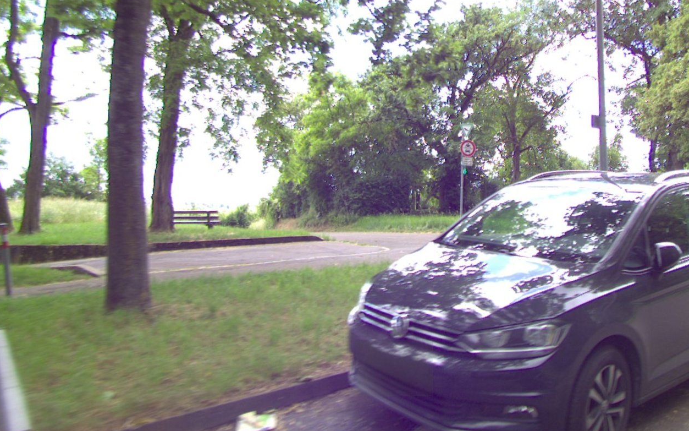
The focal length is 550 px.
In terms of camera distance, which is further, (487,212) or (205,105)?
(205,105)

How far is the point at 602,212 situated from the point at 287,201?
115 ft

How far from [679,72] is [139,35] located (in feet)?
53.7

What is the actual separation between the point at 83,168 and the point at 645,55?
128 ft

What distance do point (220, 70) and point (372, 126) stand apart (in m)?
14.5

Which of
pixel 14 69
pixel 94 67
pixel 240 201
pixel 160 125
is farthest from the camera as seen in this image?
pixel 240 201

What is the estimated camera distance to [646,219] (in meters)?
3.43

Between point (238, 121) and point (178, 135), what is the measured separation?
5.82 feet

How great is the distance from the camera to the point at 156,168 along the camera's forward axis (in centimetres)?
1759

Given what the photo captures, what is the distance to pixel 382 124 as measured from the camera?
2521 centimetres

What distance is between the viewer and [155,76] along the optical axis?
1769 centimetres

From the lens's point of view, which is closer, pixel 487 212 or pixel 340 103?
pixel 487 212

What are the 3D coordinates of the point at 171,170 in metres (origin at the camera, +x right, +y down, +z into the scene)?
(-5.40, -1.38, 17.70)

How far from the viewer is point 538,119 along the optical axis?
3226 centimetres

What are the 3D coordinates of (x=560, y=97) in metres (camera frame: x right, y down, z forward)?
(13.48, -7.09, 32.79)

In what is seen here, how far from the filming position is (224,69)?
16501 mm

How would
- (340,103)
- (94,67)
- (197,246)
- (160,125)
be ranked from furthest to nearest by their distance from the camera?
(340,103) → (94,67) → (160,125) → (197,246)

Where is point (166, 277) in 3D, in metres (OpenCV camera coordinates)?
(-2.81, 0.94, 9.07)

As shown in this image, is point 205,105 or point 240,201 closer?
point 205,105

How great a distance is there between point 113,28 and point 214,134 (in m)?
10.4

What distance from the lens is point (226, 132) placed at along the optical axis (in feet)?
60.9

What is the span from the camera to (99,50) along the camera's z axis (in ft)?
80.7

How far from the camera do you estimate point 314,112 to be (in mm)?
27876
